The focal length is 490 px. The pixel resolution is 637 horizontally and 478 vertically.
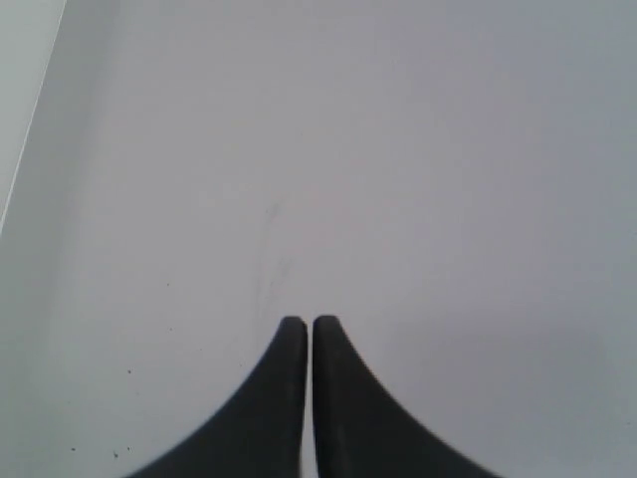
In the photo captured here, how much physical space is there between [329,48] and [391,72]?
0.055m

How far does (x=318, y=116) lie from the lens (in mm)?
359

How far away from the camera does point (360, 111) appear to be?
352 mm

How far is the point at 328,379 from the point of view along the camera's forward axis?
0.281ft

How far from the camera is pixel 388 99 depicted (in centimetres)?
35.0

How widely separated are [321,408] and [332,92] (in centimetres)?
30.9

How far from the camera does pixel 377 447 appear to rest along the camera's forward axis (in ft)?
0.215

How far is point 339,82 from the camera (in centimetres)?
36.5

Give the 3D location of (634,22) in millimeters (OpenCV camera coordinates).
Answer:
(210, -129, 326)

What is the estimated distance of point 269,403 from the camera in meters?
0.077

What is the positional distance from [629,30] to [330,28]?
8.07 inches

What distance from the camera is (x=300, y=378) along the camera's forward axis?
8.7 cm

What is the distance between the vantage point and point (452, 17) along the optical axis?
36.2 cm

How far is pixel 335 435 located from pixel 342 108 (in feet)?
1.012

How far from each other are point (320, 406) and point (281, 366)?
10mm

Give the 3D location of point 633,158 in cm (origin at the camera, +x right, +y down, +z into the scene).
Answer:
(18.8, -3.5, 29.4)

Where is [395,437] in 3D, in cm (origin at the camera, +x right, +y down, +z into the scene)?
(1.1, 3.0, 6.9)
